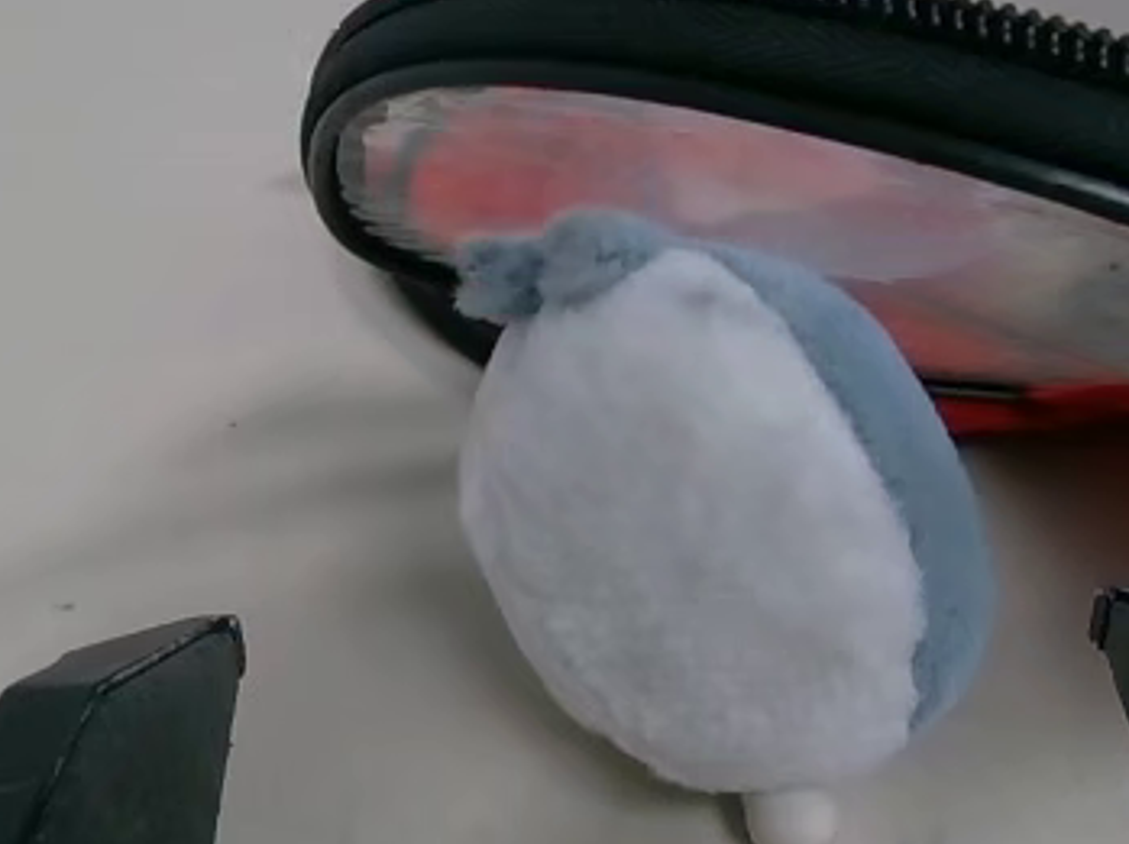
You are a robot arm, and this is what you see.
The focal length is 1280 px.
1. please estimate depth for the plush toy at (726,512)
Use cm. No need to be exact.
about 14 cm
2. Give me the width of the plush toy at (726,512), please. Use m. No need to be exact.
about 0.08 m
